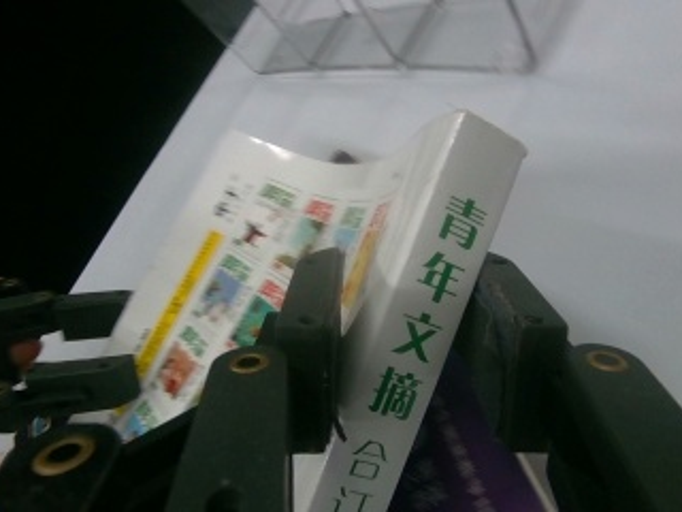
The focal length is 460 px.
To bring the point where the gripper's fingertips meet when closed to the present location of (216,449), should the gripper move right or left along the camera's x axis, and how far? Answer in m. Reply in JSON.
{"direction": "left", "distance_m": 0.028}

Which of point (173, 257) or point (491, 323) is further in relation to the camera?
point (173, 257)

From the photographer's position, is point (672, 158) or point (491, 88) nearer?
point (672, 158)

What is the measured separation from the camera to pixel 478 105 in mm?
212

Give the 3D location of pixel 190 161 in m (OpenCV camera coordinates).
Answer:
(-0.118, -0.075, 0.370)

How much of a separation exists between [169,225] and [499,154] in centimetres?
30.1

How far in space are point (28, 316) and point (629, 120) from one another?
0.274 m

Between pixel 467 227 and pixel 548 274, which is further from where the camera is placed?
pixel 548 274

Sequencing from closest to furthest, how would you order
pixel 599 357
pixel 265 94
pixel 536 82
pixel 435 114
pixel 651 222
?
pixel 599 357 < pixel 651 222 < pixel 536 82 < pixel 435 114 < pixel 265 94

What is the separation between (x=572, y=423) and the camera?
0.067 meters

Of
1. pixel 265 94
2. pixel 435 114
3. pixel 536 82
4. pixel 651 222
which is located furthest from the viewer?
pixel 265 94

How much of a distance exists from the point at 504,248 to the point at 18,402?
0.632 feet

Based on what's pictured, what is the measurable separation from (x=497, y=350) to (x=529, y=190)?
4.48 inches

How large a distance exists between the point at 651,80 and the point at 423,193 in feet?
0.450

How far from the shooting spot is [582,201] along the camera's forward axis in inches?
6.34

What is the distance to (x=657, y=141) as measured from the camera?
0.505 feet

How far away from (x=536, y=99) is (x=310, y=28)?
211mm

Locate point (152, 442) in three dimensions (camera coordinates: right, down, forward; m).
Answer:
(-0.025, 0.025, 0.063)

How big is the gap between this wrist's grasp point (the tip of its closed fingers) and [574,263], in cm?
7.8

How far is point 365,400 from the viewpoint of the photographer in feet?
0.286

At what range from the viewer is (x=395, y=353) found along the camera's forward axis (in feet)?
0.286

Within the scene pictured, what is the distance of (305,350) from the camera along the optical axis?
0.074 metres

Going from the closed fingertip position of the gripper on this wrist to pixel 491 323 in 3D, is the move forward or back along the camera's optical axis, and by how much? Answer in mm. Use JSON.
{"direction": "back", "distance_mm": 29}

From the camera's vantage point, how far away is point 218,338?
19.2 centimetres

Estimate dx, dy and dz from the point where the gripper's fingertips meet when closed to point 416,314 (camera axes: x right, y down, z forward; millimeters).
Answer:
(1, 4, -25)

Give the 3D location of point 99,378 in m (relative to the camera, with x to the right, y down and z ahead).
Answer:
(-0.095, 0.049, 0.186)

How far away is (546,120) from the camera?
0.185 m
